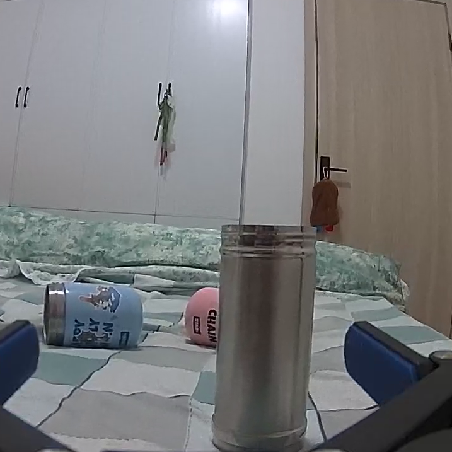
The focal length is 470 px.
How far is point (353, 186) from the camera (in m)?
2.289
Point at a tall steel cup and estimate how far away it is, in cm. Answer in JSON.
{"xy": [267, 263], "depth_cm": 27.7}
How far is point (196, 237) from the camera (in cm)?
122.5
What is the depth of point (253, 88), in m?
2.390
